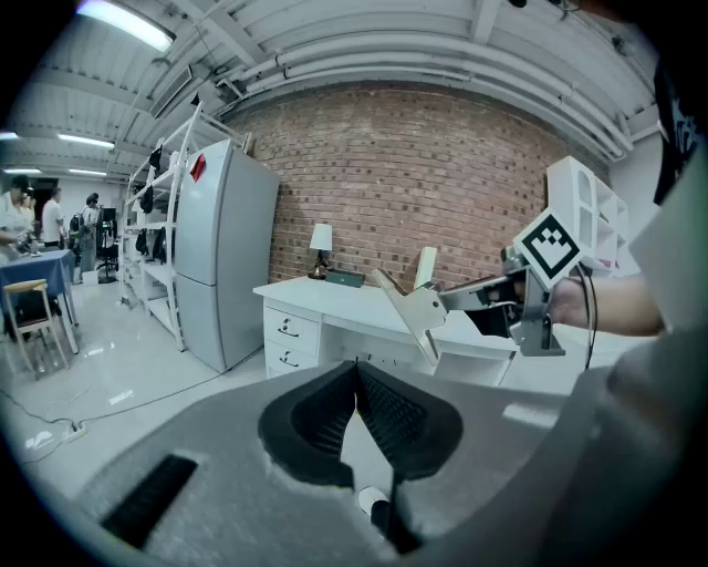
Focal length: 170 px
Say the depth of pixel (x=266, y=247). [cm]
122.3 cm
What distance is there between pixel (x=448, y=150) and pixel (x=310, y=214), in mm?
1153 mm
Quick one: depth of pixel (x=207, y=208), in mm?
716 mm
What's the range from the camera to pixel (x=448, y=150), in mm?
933 mm
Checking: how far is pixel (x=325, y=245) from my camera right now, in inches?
43.4 in
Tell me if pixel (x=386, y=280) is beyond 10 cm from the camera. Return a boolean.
true
